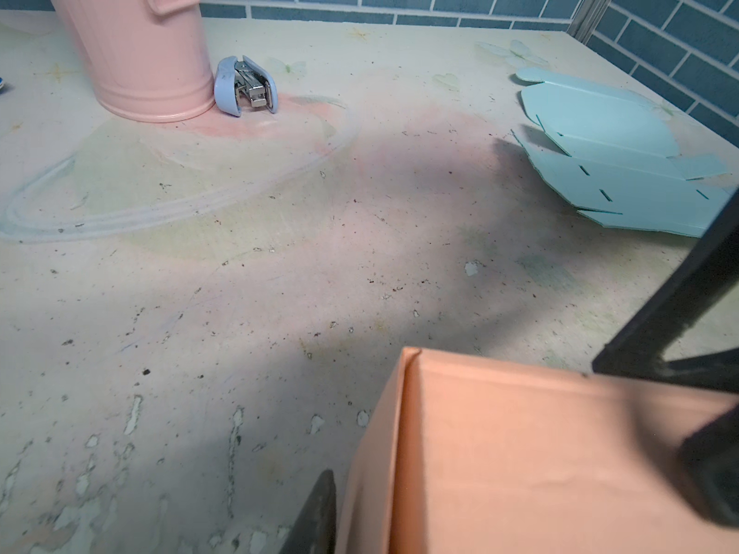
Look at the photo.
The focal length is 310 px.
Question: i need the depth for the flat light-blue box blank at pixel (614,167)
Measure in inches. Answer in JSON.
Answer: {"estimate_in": 14.0}

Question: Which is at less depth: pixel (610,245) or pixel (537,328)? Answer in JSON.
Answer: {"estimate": "pixel (537,328)"}

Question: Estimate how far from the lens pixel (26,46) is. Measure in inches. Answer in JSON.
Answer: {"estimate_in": 11.7}

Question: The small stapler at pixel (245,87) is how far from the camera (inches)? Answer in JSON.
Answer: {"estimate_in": 11.2}

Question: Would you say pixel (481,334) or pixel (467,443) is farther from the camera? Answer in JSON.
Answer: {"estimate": "pixel (481,334)"}

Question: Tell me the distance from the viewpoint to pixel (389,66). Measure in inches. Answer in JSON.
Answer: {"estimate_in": 16.0}

